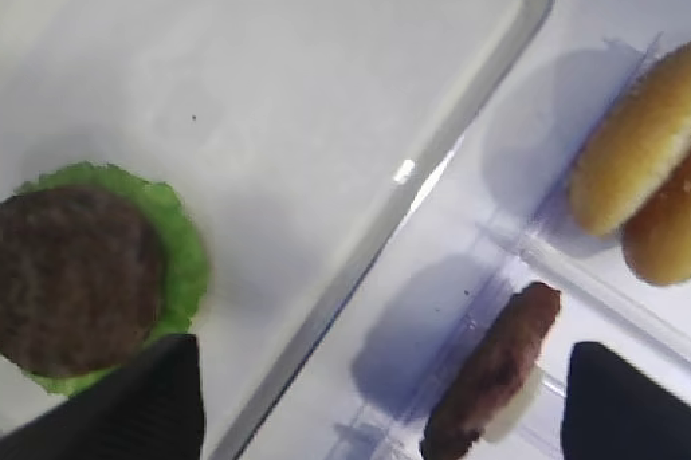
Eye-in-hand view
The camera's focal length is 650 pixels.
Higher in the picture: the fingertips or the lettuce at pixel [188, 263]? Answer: the lettuce at pixel [188, 263]
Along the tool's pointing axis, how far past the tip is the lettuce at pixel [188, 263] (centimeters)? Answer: 19.0
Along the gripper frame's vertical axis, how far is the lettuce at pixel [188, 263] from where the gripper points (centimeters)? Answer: 6.3 down
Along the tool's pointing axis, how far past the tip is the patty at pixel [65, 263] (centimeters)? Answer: 17.8
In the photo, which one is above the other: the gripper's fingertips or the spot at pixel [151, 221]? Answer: the spot at pixel [151, 221]
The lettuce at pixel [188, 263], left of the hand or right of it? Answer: left
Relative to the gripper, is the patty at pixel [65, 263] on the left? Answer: yes
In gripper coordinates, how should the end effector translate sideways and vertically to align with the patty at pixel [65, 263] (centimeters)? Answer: 15.1 left and 5.7 down
